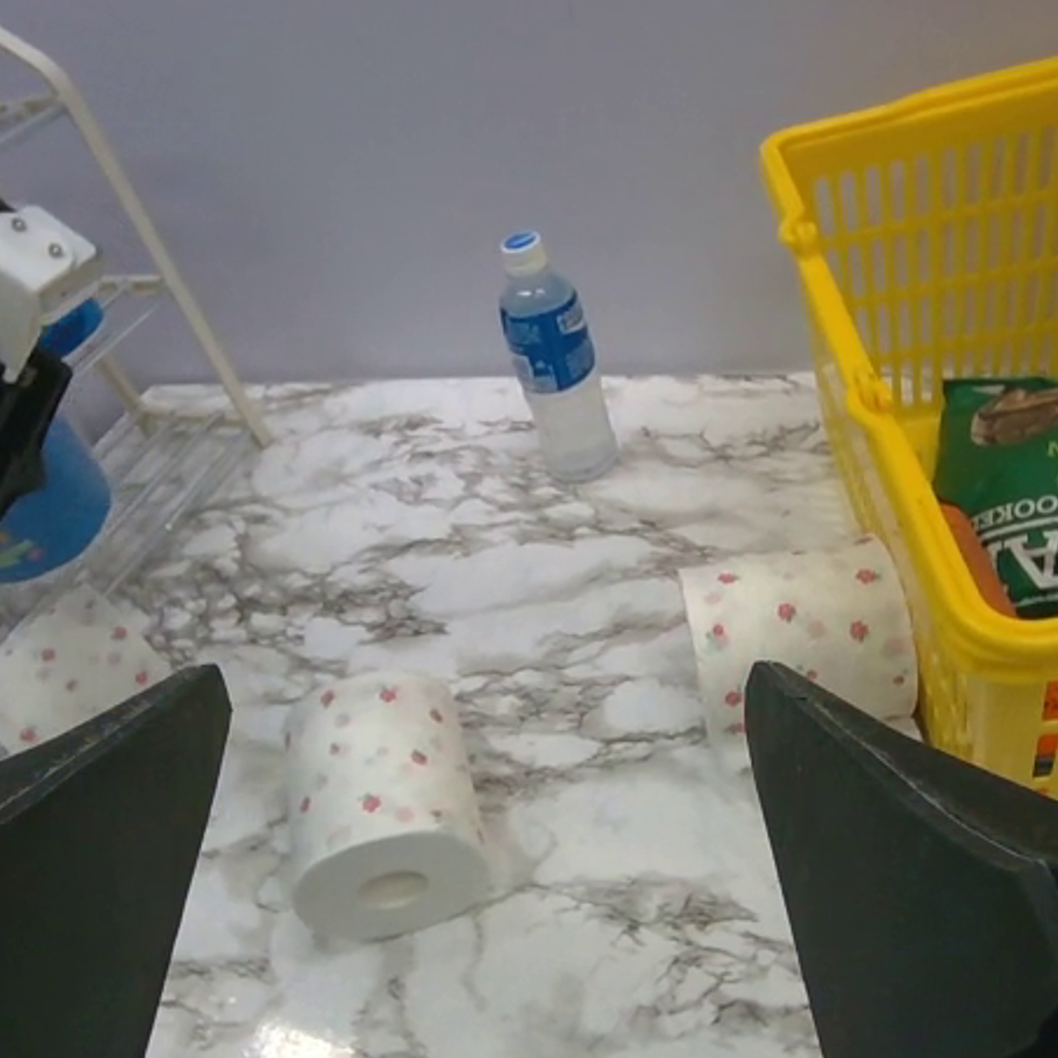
If someone said the green packet at (1033, 462) is to the right of the white red-dotted paper towel roll at (382, 808) in this photo, would they be right?
a. yes
b. no
Answer: a
If the green packet at (1033, 462) slid steadily rightward across the picture while the white red-dotted paper towel roll at (382, 808) stayed put, would their side-to-side gap shrink at first?
a. no
b. yes
Answer: a
